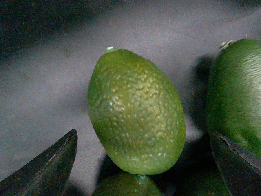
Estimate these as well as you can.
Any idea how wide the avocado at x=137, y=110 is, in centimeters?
5.1 centimeters
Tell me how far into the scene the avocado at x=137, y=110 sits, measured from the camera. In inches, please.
3.1 inches
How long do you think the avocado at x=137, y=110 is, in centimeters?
9.1 centimeters
